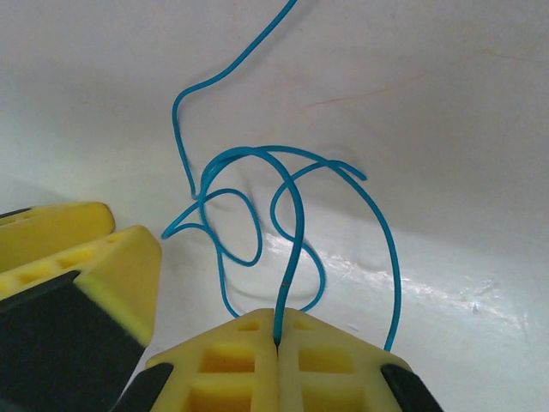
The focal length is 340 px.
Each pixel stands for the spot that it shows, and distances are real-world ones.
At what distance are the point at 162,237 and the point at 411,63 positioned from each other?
0.125 meters

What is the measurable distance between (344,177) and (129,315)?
0.084 m

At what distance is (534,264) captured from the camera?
103 millimetres

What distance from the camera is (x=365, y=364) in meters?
0.064

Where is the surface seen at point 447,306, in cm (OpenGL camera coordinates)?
(6.2, -3.6, -11.8)

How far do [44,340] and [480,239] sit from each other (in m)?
0.131

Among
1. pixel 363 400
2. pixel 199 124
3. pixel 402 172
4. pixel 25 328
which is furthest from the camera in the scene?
pixel 199 124

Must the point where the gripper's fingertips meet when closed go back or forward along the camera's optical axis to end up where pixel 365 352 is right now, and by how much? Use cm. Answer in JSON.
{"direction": "back", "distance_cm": 2.6}

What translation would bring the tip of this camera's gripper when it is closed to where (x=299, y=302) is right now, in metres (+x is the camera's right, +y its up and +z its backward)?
(0.010, -0.007, -0.047)

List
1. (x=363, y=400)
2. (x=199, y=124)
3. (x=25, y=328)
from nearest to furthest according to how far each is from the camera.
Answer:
(x=363, y=400)
(x=25, y=328)
(x=199, y=124)

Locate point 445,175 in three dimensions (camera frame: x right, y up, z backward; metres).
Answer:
(0.054, 0.010, -0.105)

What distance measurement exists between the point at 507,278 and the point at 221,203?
4.14 inches

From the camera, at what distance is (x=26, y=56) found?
0.515ft

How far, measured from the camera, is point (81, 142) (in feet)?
0.527

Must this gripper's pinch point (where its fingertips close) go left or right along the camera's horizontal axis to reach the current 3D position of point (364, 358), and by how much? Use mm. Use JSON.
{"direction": "right", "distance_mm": 17}

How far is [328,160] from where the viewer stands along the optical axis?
0.386ft

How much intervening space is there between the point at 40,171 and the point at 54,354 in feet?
0.407

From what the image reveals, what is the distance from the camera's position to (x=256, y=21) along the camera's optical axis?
0.368ft

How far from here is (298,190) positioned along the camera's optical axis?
0.411 feet

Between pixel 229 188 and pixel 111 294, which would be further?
pixel 229 188

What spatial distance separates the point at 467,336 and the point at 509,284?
2.5cm

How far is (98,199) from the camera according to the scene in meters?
0.169

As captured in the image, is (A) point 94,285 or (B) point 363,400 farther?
(A) point 94,285

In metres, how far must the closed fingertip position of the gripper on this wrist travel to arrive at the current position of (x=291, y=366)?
0.031

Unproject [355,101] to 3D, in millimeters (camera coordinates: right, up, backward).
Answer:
(27, 34, -108)

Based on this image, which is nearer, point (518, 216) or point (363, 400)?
point (363, 400)

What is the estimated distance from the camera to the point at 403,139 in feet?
0.349
